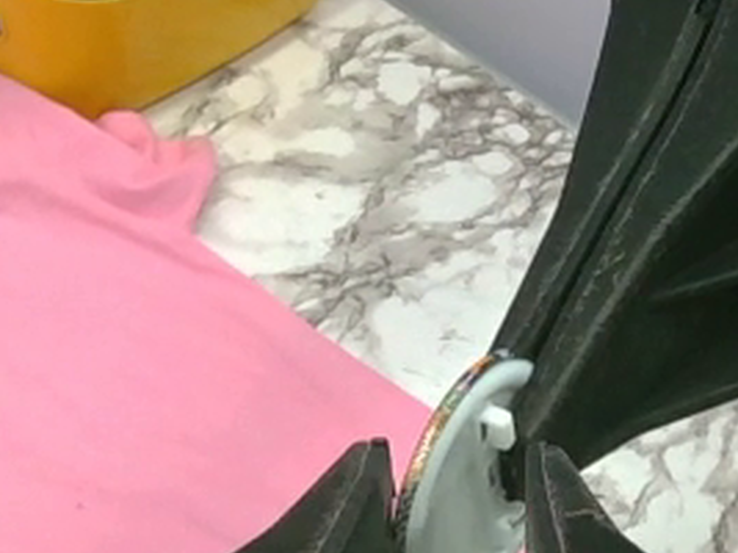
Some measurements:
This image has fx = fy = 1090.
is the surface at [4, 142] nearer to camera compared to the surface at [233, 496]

no

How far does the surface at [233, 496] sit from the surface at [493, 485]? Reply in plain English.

The estimated distance from the surface at [233, 496] to the surface at [493, 485] is 0.441m.

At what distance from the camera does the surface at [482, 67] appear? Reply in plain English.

Looking through the camera, the surface at [482, 67] is about 0.895m away.

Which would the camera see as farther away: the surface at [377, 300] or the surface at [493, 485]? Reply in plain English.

Ranking the surface at [377, 300] and the surface at [493, 485] by depth, the farther comes out as the surface at [377, 300].

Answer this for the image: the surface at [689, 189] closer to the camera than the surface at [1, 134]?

yes

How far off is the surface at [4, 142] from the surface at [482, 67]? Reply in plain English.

Taking depth into account, the surface at [482, 67] and the surface at [4, 142] are 0.381m apart.

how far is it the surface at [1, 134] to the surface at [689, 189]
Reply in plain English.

A straight line from the surface at [1, 134] to the surface at [689, 189] would be 0.609m long.

